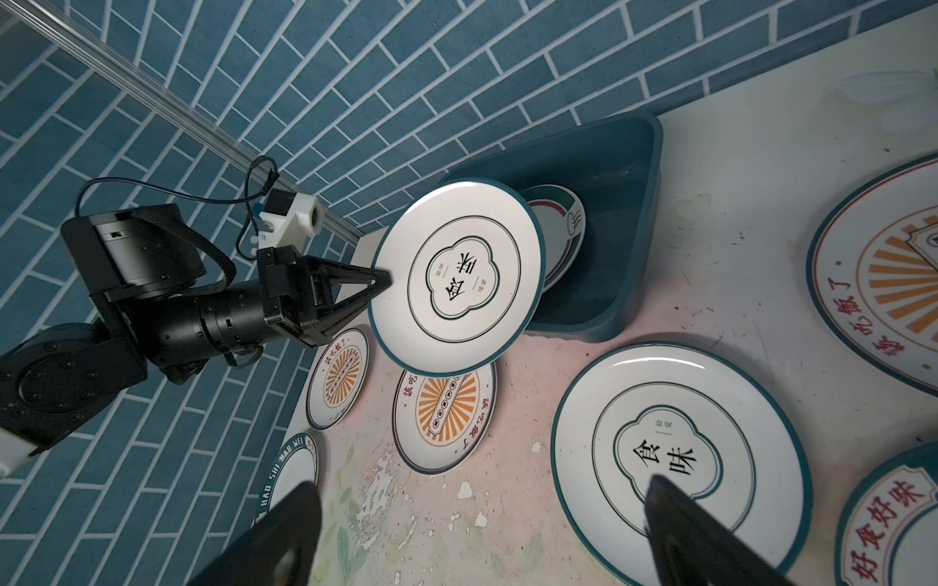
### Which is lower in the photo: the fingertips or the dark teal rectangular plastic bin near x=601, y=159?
The fingertips.

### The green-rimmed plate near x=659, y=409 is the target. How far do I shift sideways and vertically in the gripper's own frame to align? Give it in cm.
16.7 centimetres to the right, 12.3 centimetres down.

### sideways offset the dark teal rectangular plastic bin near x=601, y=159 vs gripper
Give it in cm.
16.2 centimetres to the right.

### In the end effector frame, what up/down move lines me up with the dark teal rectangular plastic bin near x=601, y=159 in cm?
5.5 centimetres up.

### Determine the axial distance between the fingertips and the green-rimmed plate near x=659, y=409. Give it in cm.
16.3 centimetres.

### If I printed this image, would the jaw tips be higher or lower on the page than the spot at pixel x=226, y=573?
Higher.

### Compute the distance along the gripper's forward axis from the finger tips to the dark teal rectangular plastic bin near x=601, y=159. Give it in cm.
38.6 centimetres.

